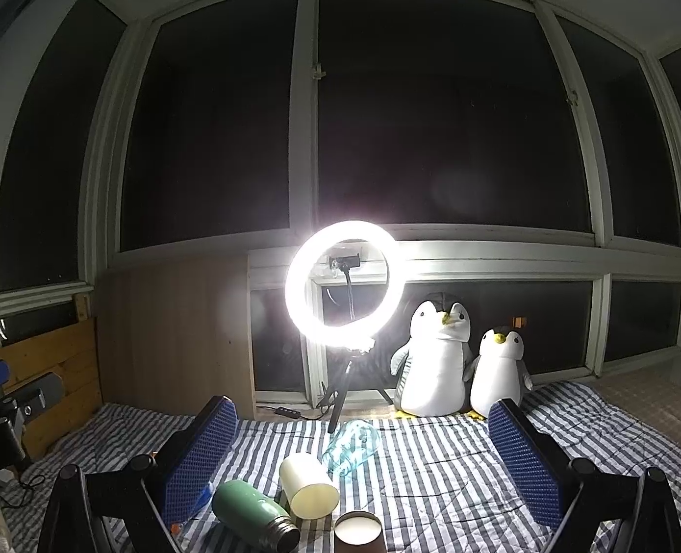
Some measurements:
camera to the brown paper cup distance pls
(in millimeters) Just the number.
219
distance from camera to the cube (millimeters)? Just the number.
no cube in this image
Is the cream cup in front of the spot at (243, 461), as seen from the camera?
yes
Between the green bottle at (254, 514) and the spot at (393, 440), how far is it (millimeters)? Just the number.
346
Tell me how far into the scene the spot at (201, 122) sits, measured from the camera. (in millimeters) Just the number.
762
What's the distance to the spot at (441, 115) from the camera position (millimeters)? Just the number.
739
